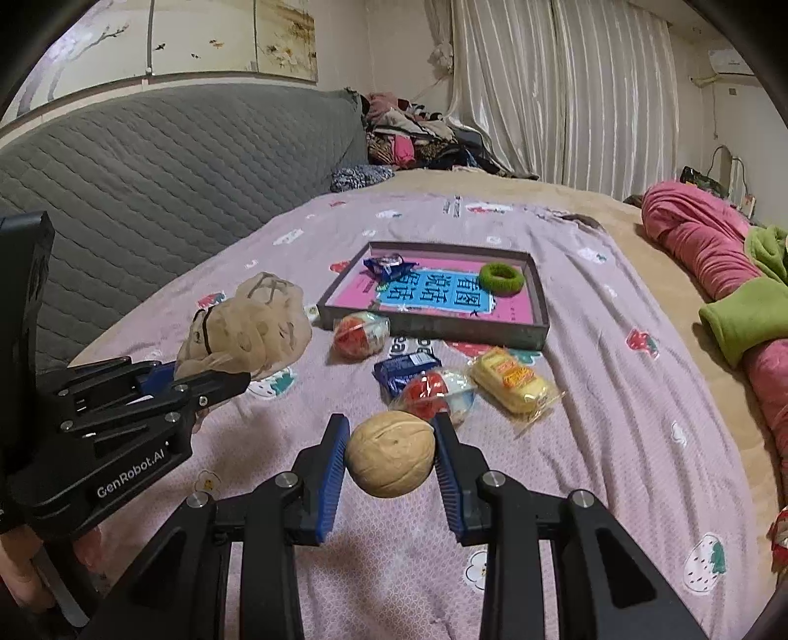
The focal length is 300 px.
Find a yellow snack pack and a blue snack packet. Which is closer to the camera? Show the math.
Yellow snack pack: at (515, 385), depth ≈ 25.4 cm
Blue snack packet: at (395, 372), depth ≈ 29.7 cm
Comparison: 25.4 < 29.7
Closer: yellow snack pack
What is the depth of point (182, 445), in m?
0.094
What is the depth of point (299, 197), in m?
1.066
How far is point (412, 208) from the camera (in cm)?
79.6
